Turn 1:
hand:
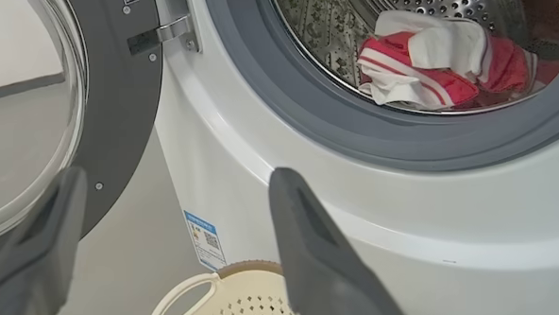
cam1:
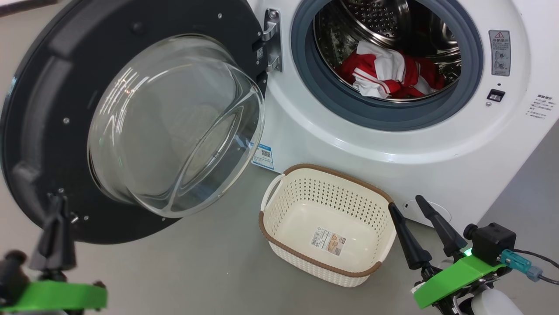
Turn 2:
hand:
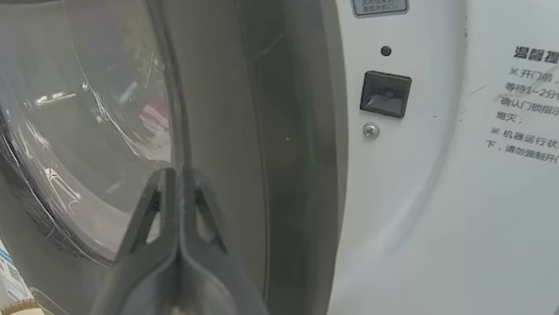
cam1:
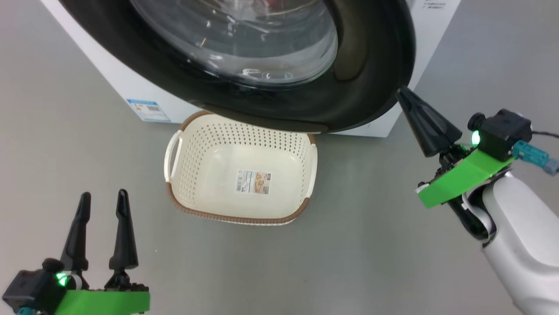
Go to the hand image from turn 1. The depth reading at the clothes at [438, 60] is 0.443 m.
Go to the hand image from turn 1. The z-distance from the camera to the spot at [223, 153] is 0.500 m.
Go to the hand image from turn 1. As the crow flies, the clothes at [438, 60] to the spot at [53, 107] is 0.345 m.
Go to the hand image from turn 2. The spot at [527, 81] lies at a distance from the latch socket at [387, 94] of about 0.058 m.
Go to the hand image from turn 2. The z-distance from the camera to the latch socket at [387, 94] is 0.231 m.
